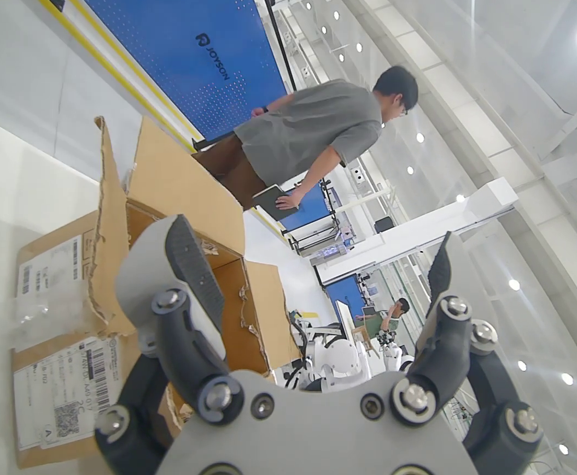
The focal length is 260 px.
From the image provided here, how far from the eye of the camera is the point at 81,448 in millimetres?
227

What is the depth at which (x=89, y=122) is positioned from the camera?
4.659 ft

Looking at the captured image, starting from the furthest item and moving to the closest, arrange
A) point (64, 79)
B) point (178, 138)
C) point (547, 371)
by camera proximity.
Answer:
point (547, 371), point (178, 138), point (64, 79)

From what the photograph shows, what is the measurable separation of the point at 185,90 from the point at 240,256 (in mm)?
2130

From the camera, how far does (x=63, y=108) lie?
1.279 m

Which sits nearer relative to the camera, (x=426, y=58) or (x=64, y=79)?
(x=64, y=79)

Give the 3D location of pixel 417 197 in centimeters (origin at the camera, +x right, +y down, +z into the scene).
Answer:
(340.1, -104.5, 655.7)

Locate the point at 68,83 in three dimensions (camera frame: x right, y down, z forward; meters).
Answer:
(-1.143, -0.793, 1.355)

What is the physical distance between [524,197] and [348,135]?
16.660ft

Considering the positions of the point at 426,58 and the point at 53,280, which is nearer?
the point at 53,280

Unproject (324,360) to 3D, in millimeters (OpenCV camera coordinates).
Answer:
(86, 297, 636)

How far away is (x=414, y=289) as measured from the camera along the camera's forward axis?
23.197 ft

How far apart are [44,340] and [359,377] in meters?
0.565

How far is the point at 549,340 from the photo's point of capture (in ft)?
15.736

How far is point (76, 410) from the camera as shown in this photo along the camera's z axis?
0.789 ft

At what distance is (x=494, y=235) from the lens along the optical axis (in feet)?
18.288

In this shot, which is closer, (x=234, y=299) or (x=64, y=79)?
(x=234, y=299)

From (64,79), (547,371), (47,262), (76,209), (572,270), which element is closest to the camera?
(47,262)

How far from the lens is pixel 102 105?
1563mm

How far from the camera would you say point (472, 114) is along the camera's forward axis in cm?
488.3

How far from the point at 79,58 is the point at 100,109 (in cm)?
31.0

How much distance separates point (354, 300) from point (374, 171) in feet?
12.071

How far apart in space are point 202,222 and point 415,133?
7070 mm
